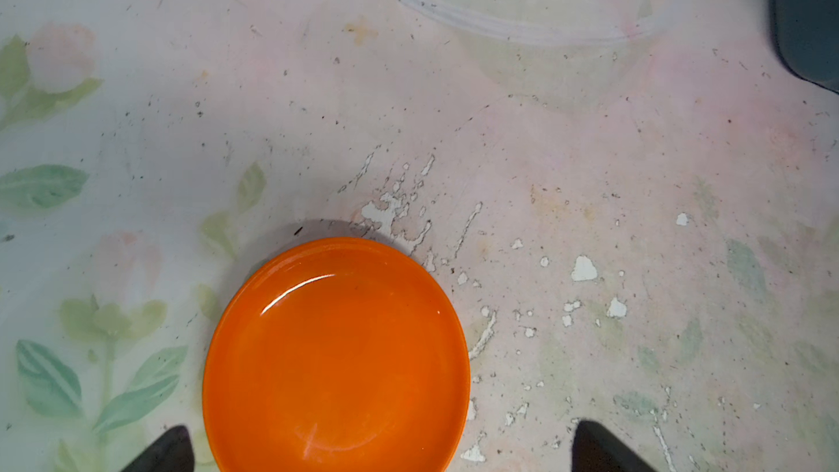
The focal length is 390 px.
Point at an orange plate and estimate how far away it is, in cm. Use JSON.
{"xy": [336, 377], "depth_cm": 23.2}
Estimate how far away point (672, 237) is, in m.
0.304
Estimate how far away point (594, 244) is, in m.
0.289
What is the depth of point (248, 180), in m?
0.250
